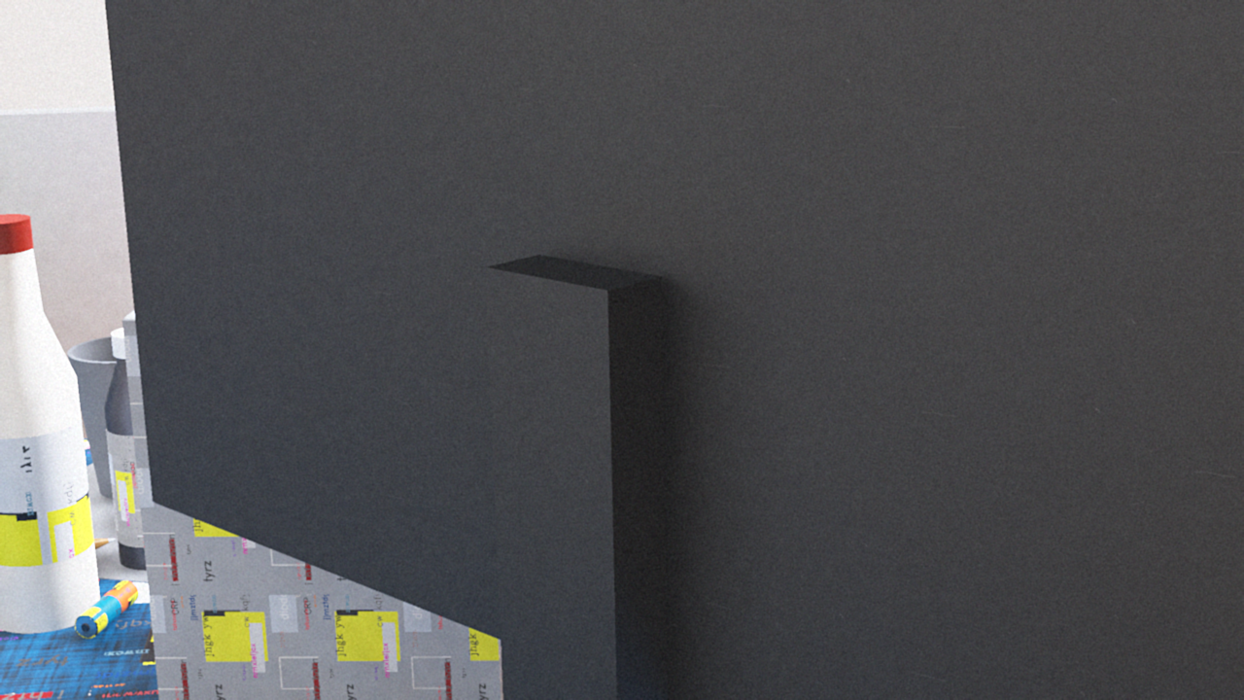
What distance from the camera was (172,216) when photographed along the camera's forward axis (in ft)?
2.410

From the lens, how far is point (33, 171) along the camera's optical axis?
3.429m

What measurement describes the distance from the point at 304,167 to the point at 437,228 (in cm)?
7.8

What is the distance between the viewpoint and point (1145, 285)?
435mm

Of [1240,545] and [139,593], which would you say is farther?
[139,593]

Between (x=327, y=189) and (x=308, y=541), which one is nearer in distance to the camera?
(x=327, y=189)

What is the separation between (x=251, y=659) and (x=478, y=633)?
115 mm

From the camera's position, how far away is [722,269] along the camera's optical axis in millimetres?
530

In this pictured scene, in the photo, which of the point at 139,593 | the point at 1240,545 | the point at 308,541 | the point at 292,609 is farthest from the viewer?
the point at 139,593

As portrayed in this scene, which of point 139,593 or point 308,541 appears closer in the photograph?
point 308,541

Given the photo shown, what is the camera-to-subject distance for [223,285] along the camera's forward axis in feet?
2.359

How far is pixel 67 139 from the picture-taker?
11.225ft

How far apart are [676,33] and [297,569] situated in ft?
1.385

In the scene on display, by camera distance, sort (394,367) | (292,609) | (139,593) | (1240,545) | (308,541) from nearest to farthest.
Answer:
(1240,545) → (394,367) → (308,541) → (292,609) → (139,593)

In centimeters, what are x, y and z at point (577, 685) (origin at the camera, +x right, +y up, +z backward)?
(-1.5, -11.2, -57.6)

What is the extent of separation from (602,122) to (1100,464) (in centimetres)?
19.4

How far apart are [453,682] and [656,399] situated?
355mm

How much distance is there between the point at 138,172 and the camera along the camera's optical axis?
74.6 centimetres

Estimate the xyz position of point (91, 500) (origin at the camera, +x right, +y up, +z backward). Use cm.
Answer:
(-36.3, -10.3, -118.3)

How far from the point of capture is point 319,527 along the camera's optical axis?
2.320ft

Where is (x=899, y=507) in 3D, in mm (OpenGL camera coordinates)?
(81, -46, -503)

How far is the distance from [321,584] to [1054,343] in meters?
0.488

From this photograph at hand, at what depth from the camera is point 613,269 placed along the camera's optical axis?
557mm
